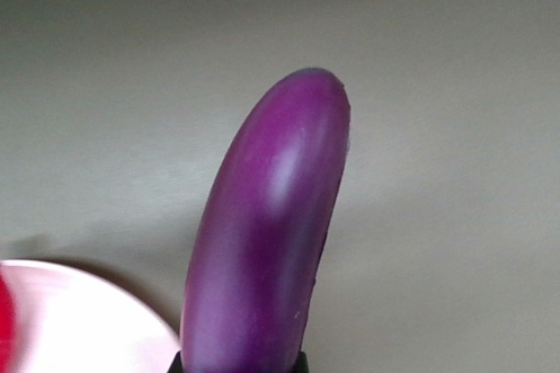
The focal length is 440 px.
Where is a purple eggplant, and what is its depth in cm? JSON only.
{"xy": [267, 214], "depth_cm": 11.1}
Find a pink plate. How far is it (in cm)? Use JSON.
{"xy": [95, 347], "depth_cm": 23.1}
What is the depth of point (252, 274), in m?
0.114
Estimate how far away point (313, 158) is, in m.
0.111
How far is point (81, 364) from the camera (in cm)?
23.1
